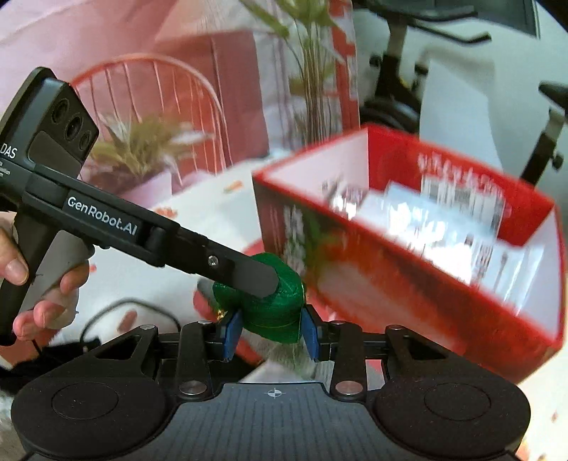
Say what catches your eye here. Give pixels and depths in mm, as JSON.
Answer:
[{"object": "open red box", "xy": [408, 231], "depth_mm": 271}]

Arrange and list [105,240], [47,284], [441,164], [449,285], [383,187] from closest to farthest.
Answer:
[105,240]
[47,284]
[449,285]
[441,164]
[383,187]

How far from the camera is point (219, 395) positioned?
0.054 m

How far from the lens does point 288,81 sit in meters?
0.575

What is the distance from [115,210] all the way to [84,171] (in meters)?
0.417

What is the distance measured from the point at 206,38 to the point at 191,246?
512mm

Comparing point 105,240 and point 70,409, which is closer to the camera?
point 70,409

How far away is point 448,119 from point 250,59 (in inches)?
25.89

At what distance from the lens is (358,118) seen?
0.792m

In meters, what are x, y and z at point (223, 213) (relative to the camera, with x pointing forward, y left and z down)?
(0.454, 0.083, -0.061)

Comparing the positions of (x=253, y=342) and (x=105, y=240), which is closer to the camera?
(x=105, y=240)

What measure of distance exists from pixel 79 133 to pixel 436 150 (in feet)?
1.282

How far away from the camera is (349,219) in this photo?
0.188 meters

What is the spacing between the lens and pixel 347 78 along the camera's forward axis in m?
0.682

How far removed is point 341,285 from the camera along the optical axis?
0.236 metres

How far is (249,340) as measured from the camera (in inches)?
10.47

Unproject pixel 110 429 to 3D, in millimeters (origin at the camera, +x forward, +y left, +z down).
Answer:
(37, 33, 37)

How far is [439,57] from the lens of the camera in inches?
27.40
